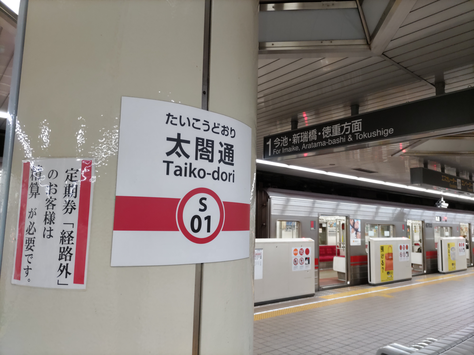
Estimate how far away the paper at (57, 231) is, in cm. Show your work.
Edge pixels: (57, 158), (48, 287)
Actual size ≈ 30.5 cm
Apparent size = √((57 − 48)² + (287 − 158)²) = 129 px
Focal length ≈ 360 px
Depth = focal length × actual size ÷ apparent size = 360 × 30.5 ÷ 129 = 85.1 cm
